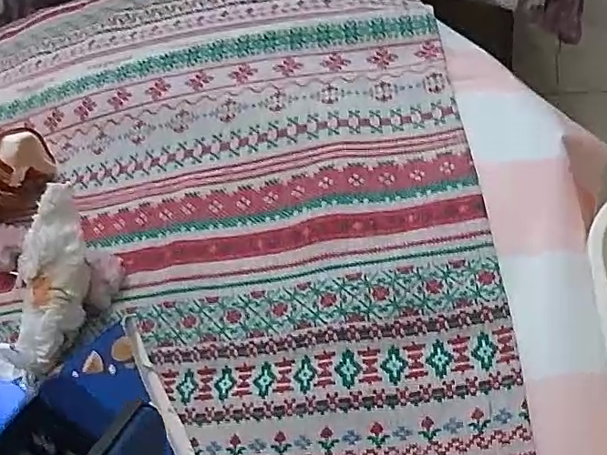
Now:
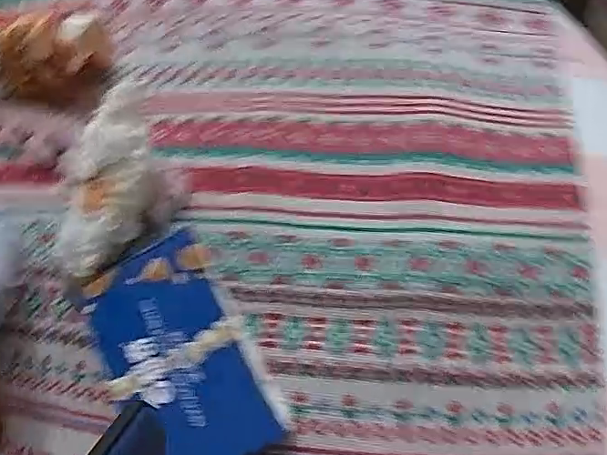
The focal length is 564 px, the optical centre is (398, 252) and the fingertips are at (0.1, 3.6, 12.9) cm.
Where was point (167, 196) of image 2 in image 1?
[102, 281]
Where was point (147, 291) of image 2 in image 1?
[88, 381]
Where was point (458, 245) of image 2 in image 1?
[364, 275]
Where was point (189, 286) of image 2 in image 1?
[119, 374]
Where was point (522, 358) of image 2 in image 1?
[439, 370]
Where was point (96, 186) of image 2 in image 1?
[40, 283]
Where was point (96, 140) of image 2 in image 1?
[35, 243]
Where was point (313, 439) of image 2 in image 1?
out of view
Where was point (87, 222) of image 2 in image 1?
[37, 315]
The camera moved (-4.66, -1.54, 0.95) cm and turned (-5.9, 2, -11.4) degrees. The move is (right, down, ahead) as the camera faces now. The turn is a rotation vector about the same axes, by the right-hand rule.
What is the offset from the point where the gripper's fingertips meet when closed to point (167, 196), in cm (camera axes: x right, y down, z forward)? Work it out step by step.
Same point in image 1: (102, 281)
Lens distortion: too large to triangulate
Estimated depth ≈ 22.8 cm
Right of the camera ≈ -10.0 cm
Down from the camera ≈ -2.4 cm
From the fingertips = (right, down, depth) - fingertips = (-10.0, -2.4, 22.8) - (0.1, 3.6, 12.9) = (-10.1, -6.0, 9.9) cm
Between the fingers? no
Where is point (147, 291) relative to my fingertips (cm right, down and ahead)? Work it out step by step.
Same point in image 1: (88, 381)
Lens distortion: too large to triangulate
Estimated depth ≈ 20.0 cm
Right of the camera ≈ -9.6 cm
Down from the camera ≈ 1.5 cm
From the fingertips = (right, down, depth) - fingertips = (-9.6, 1.5, 20.0) - (0.1, 3.6, 12.9) = (-9.7, -2.1, 7.1) cm
Between the fingers? no
